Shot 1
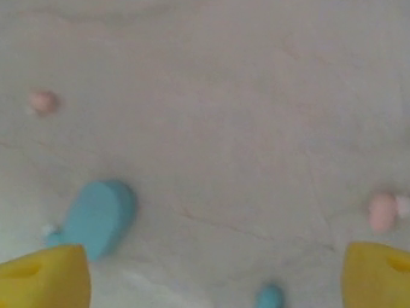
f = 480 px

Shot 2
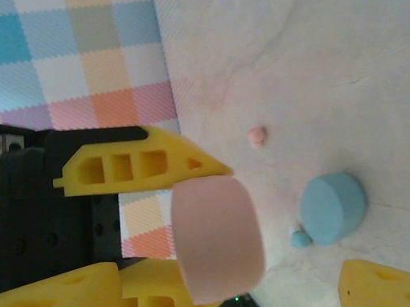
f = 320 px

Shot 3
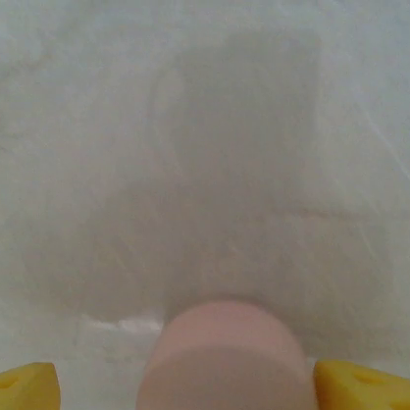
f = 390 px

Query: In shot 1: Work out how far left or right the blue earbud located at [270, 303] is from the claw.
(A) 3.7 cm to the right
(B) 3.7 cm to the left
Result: A
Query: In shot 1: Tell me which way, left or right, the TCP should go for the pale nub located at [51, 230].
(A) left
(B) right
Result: A
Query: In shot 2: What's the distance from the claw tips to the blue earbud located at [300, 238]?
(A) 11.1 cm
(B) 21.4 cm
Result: B
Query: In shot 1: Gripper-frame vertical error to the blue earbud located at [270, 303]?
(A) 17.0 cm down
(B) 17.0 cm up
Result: A
